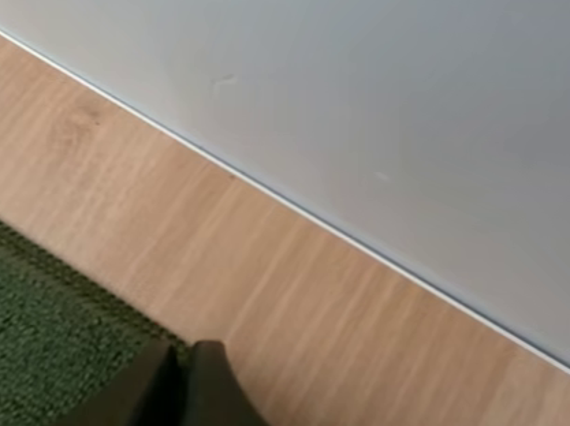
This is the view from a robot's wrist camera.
Is pixel 77,60 farther from the camera than pixel 149,296, or is it the other way around?
Pixel 77,60
Find the depth of pixel 301,268.
12.8 centimetres
How far off is pixel 291,208 from whoever took this picture?
13.5 centimetres
What's the depth to pixel 125,313?
12.3 centimetres
What is the distance between the camera and pixel 140,313?
12.4 centimetres
Is pixel 161,187 less than 30 centimetres out from the lens? (yes/no)
Yes
Based on this photo, what's the distance between pixel 77,60 and pixel 301,268?
9.6 centimetres
